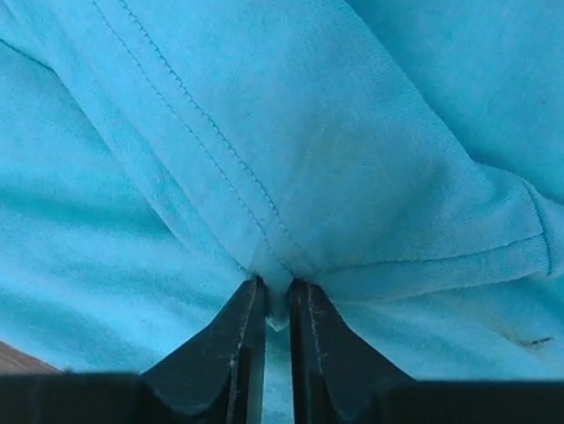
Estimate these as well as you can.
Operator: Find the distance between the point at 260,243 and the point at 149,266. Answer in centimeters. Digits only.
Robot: 3.6
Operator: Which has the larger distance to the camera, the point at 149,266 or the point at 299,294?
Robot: point at 149,266
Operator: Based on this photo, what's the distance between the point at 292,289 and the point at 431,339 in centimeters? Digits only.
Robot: 3.9
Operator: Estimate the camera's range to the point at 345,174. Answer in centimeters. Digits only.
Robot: 12.3
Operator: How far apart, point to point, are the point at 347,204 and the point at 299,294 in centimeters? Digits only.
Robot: 2.4
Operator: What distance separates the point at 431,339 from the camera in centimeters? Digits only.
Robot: 14.1
